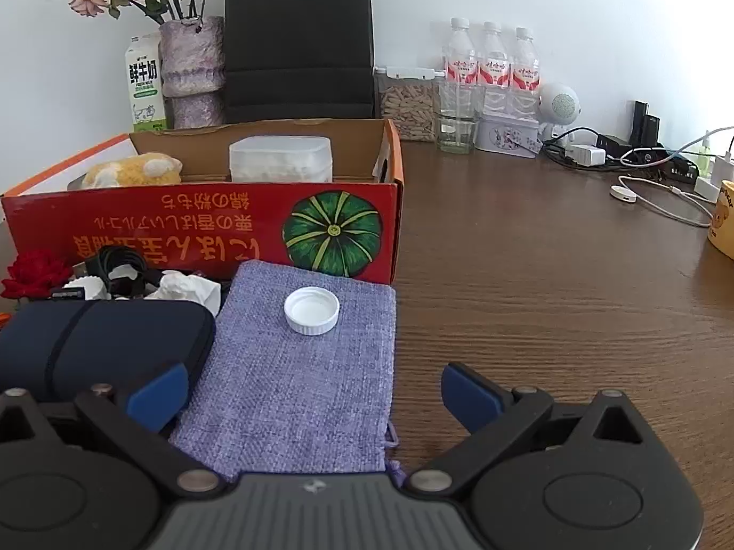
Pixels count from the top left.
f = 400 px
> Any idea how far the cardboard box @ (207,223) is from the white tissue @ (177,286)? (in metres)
about 0.05 metres
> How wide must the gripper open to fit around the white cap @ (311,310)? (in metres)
about 0.03 metres
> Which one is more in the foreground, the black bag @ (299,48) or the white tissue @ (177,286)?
the white tissue
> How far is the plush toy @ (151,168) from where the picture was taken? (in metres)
about 0.35 metres
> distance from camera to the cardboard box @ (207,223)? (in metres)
about 0.24 metres
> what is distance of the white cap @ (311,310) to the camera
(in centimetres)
about 21 centimetres
